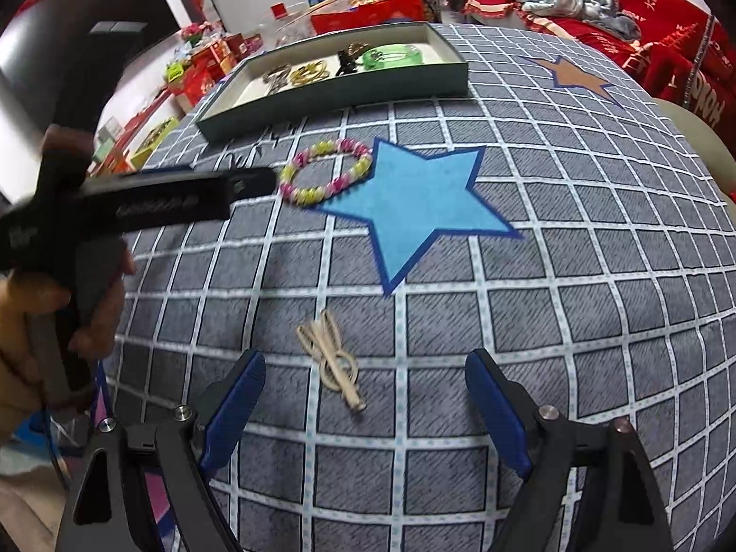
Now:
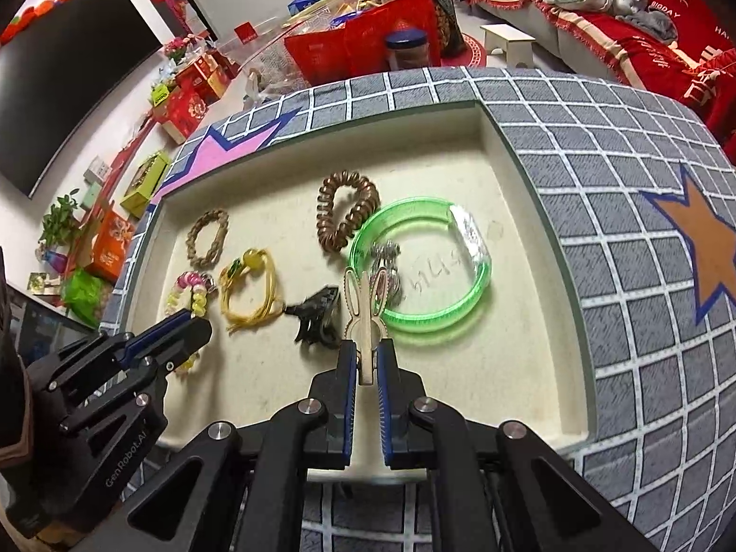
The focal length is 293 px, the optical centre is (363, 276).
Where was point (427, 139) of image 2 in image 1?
[400, 38]
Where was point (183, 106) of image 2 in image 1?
[196, 83]
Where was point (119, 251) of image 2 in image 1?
hidden
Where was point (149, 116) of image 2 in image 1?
[164, 89]
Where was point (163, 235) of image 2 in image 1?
[244, 77]
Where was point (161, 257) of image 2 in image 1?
[241, 85]
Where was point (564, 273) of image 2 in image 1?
[449, 45]
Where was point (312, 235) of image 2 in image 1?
hidden
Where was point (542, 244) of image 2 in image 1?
[444, 48]
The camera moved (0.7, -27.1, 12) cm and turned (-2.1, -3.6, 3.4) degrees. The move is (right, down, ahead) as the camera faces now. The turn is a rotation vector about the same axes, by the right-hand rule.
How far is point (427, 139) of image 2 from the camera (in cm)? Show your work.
Same point in image 1: (400, 38)
Lens distortion: too large to triangulate
Depth by eye: about 18.7 cm
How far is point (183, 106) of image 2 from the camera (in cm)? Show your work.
Same point in image 1: (196, 83)
Lens distortion: too large to triangulate
Depth by eye: about 155.1 cm
